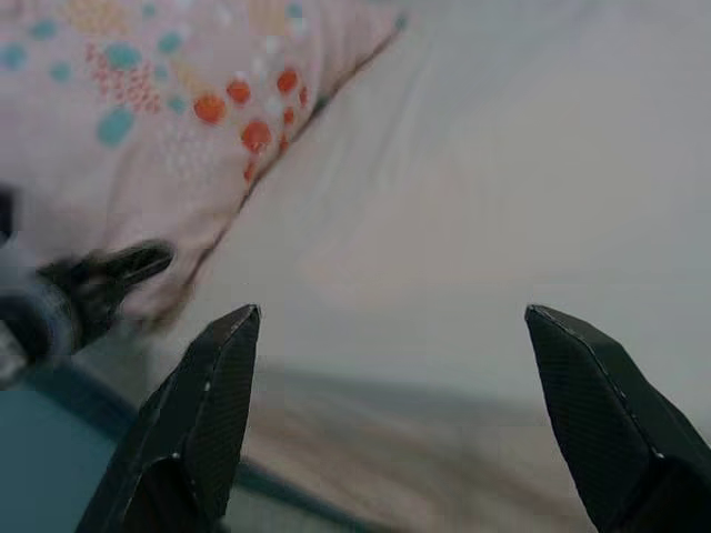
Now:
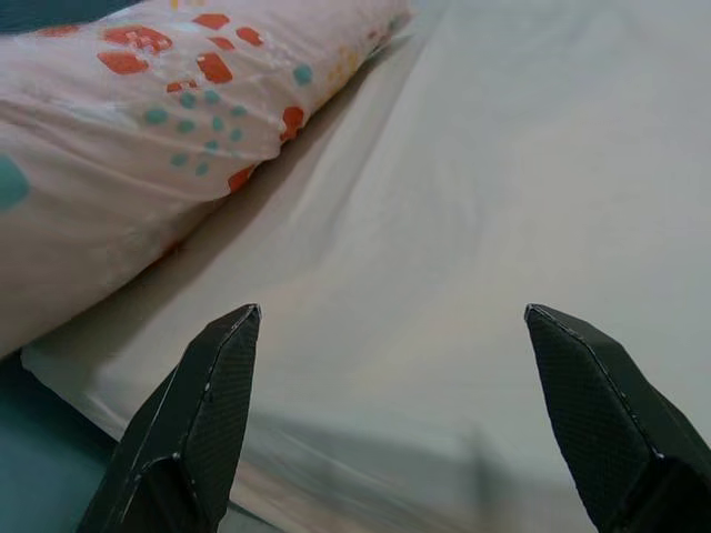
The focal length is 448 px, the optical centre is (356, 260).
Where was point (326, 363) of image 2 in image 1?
[355, 315]
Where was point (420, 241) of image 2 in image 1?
[439, 201]
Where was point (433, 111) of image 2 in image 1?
[440, 84]
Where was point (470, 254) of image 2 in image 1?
[491, 209]
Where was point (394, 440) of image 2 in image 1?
[431, 378]
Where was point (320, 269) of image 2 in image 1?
[340, 231]
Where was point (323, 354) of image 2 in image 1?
[352, 307]
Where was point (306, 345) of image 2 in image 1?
[333, 300]
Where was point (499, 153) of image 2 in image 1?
[510, 119]
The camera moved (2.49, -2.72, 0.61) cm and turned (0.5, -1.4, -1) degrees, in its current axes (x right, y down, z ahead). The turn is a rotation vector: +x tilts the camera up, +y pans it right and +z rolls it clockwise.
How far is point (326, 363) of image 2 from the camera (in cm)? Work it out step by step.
Match in image 1: (355, 315)
Lens distortion: small
Without the rotation = (355, 315) rotated by (-0.5, 1.4, 1) degrees = (365, 319)
Disparity in y = 319 - 363 = -44 px
Pixels from centre = 319 - 260 = 59 px
Depth = (focal length * move down - pixels from centre * move ahead) / disparity = (448 * (-2.72) - 59 * 0.61) / (-44) = (-1218.56 - 35.99) / (-44) = -1254.55 / (-44) = 28.5 cm
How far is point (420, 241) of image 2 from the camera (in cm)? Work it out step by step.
Match in image 1: (439, 201)
Lens distortion: small
Without the rotation = (439, 201) rotated by (-0.5, 1.4, 1) degrees = (451, 206)
Disparity in y = 206 - 241 = -35 px
Pixels from centre = 206 - 260 = -54 px
Depth = (focal length * move down - pixels from centre * move ahead) / disparity = (448 * (-2.72) - (-54) * 0.61) / (-35) = (-1218.56 - (-32.94)) / (-35) = -1185.62 / (-35) = 33.9 cm
